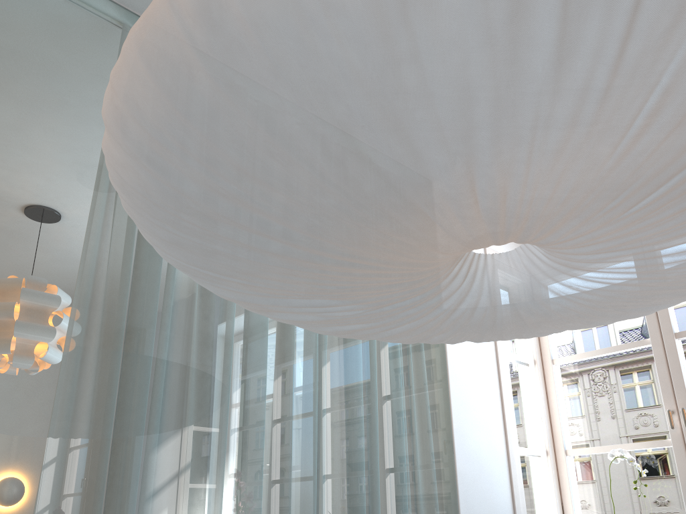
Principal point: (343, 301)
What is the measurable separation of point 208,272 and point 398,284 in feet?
1.25

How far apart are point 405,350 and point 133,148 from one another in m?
1.99

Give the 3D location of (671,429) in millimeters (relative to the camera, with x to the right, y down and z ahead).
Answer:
(1631, 635, 2941)

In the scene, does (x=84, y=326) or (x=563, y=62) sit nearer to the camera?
(x=563, y=62)

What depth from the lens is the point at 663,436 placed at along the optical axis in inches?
2157

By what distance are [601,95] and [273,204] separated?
0.46m

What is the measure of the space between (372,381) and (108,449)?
1.15 metres

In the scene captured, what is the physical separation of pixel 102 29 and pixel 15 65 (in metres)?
0.38

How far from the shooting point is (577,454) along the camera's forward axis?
3.31 metres

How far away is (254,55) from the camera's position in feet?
2.27

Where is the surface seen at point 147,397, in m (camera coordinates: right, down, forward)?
(-0.60, 0.29, 1.81)

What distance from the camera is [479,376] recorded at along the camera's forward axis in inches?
122

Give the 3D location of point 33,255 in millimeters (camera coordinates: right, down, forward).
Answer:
(-882, -132, 1690)

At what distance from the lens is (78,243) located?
179 cm

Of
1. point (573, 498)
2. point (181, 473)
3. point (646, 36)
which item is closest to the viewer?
point (646, 36)

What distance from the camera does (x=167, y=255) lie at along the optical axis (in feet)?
3.98

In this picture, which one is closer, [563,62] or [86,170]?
[563,62]

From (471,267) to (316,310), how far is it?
1.12 ft

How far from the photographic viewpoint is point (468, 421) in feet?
9.57

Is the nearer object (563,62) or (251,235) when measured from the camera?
(563,62)

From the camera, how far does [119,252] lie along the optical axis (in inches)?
73.8

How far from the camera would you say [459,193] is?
2.71ft

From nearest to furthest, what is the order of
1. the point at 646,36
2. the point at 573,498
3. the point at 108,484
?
the point at 646,36 → the point at 108,484 → the point at 573,498
